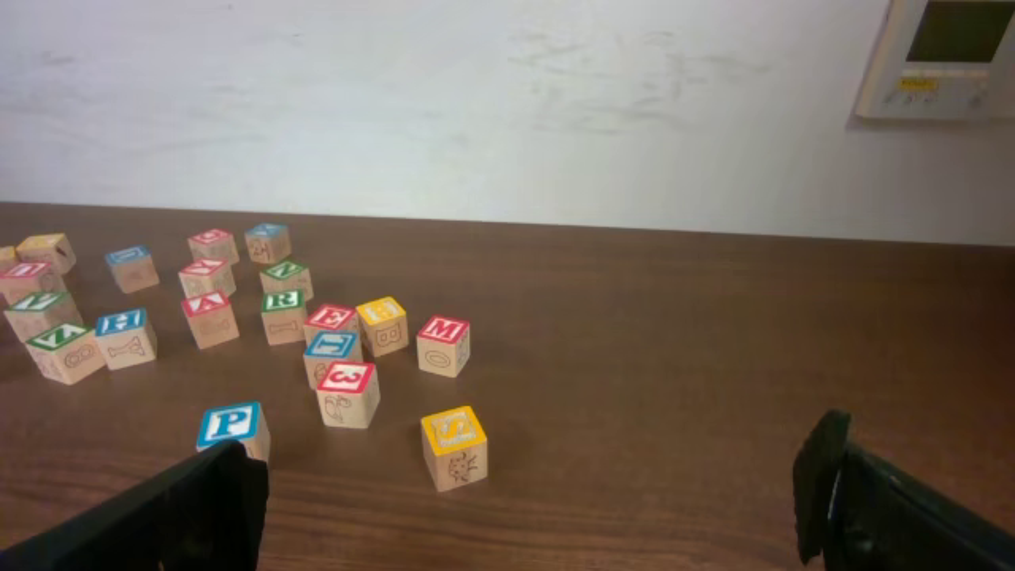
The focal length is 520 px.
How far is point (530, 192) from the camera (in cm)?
61.4
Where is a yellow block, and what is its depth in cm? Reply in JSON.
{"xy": [452, 429], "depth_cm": 29.3}
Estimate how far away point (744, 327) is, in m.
0.446
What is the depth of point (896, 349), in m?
0.421
